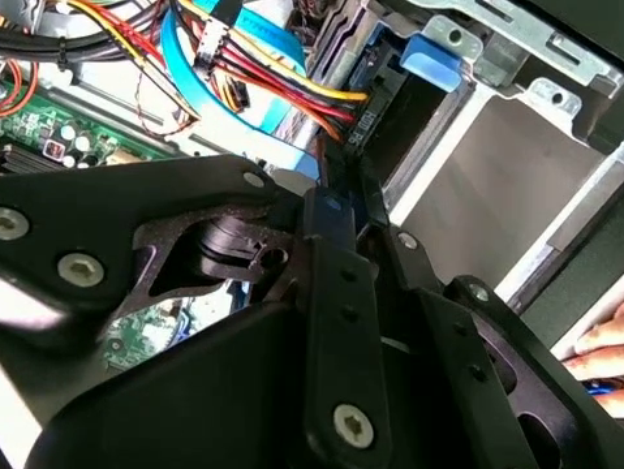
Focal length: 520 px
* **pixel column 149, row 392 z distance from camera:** 0.067 m
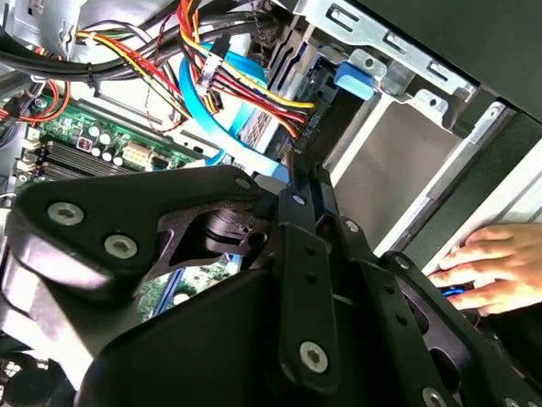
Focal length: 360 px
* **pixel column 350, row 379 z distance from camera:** 0.072 m
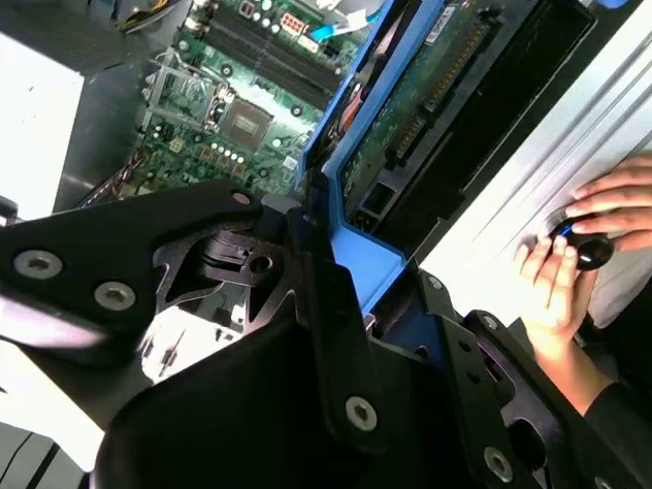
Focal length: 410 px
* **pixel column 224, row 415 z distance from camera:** 0.062 m
